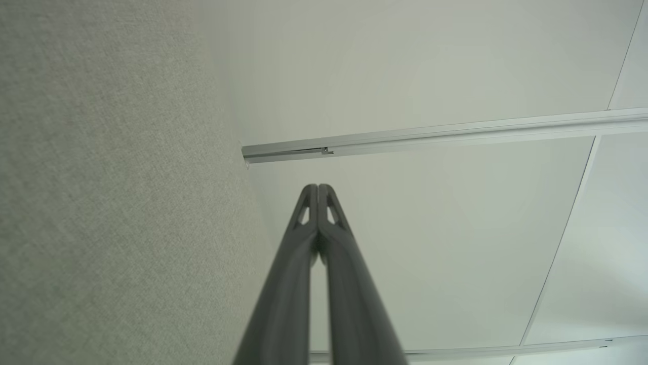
> Of the point at (226, 151) and the point at (532, 32), which sits deeper in the scene?
the point at (532, 32)
> I want to know how far the point at (570, 145) is from the camera.
68.6 cm
> Distance from camera: which is greater, the point at (75, 116) or the point at (579, 29)?
the point at (579, 29)
> Say the depth of the point at (484, 31).
57.3 cm
